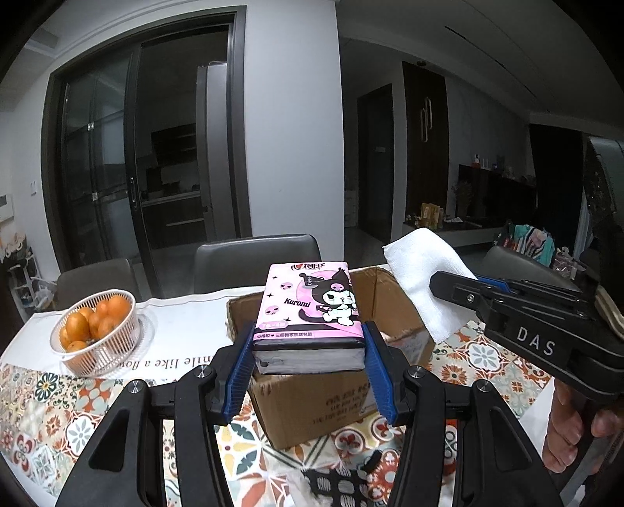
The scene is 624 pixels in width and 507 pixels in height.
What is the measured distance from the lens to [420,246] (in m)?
0.16

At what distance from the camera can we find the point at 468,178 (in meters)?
2.31

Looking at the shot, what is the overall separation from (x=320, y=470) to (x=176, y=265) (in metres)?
2.87

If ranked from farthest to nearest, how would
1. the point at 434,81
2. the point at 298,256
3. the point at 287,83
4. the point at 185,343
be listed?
the point at 434,81 > the point at 287,83 > the point at 298,256 > the point at 185,343

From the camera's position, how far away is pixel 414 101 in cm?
198.3

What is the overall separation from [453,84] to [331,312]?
3.49 meters

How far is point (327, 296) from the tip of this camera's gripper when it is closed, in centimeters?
2.2

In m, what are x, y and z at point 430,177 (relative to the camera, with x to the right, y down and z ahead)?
(1.392, -1.006, 2.377)

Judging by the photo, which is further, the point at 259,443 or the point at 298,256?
the point at 298,256

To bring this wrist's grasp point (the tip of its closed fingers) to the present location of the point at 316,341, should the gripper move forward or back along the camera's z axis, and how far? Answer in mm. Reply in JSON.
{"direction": "back", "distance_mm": 31}

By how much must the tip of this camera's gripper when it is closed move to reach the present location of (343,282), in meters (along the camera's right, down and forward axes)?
(0.020, -0.025, 0.004)

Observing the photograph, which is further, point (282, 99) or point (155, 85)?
point (155, 85)

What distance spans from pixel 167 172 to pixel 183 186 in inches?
13.41

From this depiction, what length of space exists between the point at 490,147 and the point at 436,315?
3.81 metres

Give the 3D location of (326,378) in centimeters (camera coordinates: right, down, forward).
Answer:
(1.5, 10.0, 19.5)

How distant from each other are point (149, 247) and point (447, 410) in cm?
172.7

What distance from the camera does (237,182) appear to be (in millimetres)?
1254

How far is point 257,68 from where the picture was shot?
100.1cm

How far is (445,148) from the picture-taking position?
2275mm

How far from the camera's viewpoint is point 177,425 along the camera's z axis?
48 mm

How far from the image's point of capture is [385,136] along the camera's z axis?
2.55 metres

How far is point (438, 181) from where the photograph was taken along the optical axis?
2417 mm

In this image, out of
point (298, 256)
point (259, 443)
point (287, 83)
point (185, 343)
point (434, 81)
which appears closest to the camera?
point (259, 443)

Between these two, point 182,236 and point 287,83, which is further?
point 182,236

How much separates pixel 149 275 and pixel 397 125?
2.83m

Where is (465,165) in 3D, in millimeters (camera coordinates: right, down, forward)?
(1881, -1200, 2258)

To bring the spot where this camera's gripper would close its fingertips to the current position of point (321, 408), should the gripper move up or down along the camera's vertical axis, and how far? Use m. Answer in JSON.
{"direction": "down", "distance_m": 0.111}
